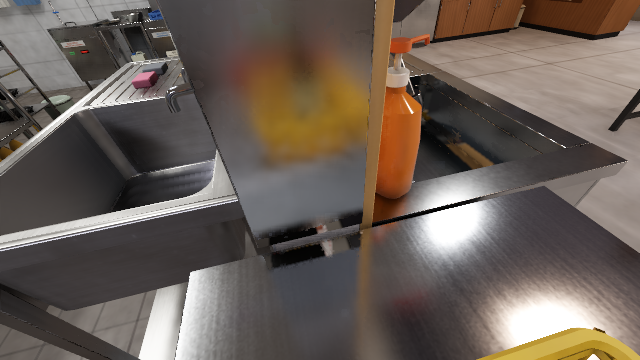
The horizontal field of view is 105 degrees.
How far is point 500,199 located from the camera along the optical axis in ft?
1.336

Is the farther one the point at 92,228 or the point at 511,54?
the point at 511,54

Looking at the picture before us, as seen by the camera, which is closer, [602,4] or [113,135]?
[113,135]

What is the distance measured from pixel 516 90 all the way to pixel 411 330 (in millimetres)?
3426

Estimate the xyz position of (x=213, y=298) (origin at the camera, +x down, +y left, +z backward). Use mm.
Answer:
(152, 137, -317)

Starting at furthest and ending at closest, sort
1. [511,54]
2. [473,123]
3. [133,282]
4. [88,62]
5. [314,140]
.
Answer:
[511,54] > [88,62] > [473,123] > [133,282] > [314,140]

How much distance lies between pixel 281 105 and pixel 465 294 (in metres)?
0.305

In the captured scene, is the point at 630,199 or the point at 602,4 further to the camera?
the point at 602,4

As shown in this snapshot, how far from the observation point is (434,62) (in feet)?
11.965

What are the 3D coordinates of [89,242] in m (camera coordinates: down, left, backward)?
(0.107, 0.393, -0.421)

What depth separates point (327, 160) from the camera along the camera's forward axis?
0.284 metres

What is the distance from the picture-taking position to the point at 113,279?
557mm

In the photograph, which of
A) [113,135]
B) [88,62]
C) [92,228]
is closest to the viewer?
[92,228]

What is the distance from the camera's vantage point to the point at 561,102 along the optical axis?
2.460 m

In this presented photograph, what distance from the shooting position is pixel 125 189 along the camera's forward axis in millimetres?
934

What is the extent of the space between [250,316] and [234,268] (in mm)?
74

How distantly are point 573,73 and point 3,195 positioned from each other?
4.669 meters

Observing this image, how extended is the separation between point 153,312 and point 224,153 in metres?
1.093

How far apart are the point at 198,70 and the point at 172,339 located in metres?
1.083

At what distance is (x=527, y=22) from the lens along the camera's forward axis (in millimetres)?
4739

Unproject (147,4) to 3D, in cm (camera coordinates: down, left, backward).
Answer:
(-255.5, 251.2, -359.4)

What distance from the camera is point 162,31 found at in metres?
3.281

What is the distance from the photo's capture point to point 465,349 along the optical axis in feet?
0.844
